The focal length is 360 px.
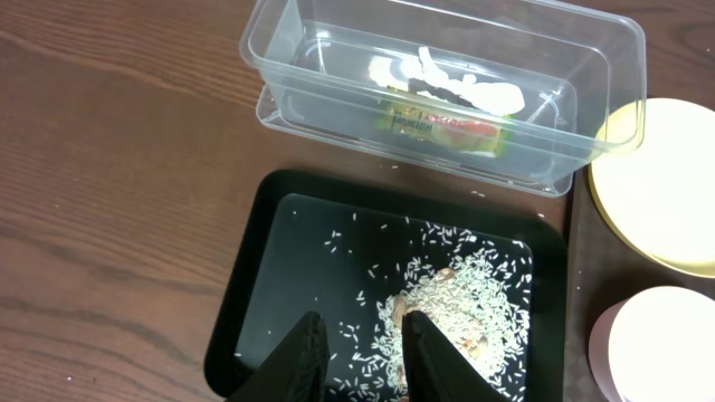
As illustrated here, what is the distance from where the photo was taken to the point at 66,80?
390 mm

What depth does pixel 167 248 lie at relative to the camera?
0.337 metres

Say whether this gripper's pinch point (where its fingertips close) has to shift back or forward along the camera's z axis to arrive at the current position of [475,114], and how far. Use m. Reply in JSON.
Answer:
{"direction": "forward", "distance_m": 0.181}

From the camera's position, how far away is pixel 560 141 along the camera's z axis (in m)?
0.271

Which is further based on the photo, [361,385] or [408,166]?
[408,166]

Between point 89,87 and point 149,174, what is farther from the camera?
point 89,87

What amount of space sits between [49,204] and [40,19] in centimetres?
23.4

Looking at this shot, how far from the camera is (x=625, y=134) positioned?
0.279 meters

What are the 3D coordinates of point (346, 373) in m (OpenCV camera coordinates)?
(-0.011, 0.145, 0.306)

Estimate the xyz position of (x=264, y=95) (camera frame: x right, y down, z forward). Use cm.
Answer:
(-10.2, -11.3, 38.4)

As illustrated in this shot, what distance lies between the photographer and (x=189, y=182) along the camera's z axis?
35.8 cm

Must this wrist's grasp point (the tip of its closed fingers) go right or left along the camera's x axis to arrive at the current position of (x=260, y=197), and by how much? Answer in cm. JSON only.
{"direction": "left", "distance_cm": 9.0}

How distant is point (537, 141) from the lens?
28.3 cm

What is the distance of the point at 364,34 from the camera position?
0.391m

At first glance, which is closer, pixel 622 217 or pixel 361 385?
pixel 361 385

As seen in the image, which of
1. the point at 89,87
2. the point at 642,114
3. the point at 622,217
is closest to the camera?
the point at 642,114

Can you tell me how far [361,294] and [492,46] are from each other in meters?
0.278

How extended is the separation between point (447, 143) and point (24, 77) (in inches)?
17.93

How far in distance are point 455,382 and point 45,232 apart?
41.7 cm

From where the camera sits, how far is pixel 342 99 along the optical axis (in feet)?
0.997

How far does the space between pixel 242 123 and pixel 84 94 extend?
0.177 metres

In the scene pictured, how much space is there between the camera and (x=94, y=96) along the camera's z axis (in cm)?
38.6

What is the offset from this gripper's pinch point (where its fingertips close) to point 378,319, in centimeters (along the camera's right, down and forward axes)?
(1.7, 7.0, 22.4)

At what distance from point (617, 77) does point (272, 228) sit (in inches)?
13.18

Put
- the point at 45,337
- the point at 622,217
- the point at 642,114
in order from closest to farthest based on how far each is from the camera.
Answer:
the point at 642,114, the point at 45,337, the point at 622,217

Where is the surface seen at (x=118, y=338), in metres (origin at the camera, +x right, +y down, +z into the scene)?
(-0.209, 0.119, 0.311)

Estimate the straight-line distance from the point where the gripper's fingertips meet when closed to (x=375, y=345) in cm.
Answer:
23.6
